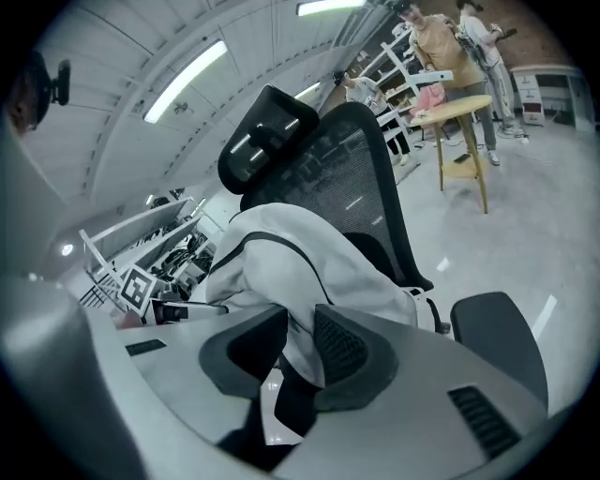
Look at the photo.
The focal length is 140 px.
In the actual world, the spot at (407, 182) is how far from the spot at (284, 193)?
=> In the real scene, the spot at (407, 182) and the spot at (284, 193) are separated by 175.1 cm, point to point.
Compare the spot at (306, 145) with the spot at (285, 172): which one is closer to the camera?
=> Of the spot at (306, 145) and the spot at (285, 172), nearest the camera position is the spot at (306, 145).
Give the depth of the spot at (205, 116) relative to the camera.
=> The camera sees the spot at (205, 116) at a depth of 204.6 cm.
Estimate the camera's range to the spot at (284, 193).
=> The spot at (284, 193) has a depth from the camera of 43.7 cm.
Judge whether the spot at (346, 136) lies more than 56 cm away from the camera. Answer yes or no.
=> no
